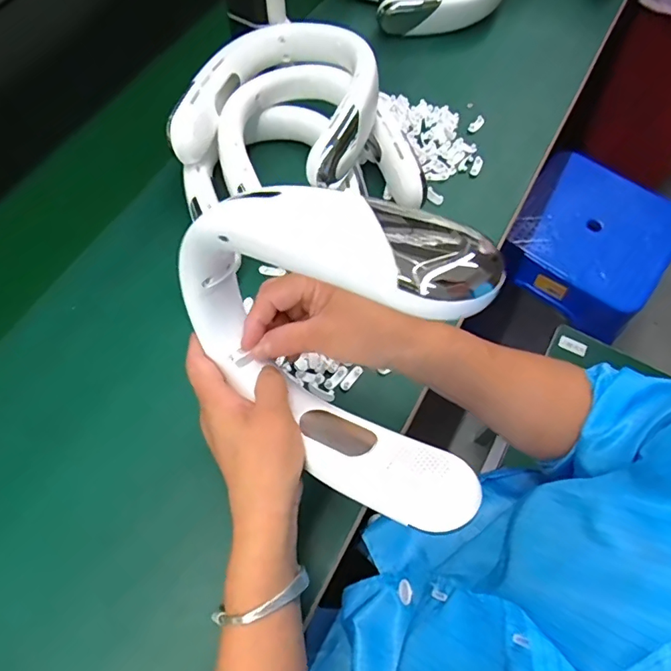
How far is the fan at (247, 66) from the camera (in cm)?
52.4
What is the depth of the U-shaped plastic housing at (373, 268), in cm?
28.2
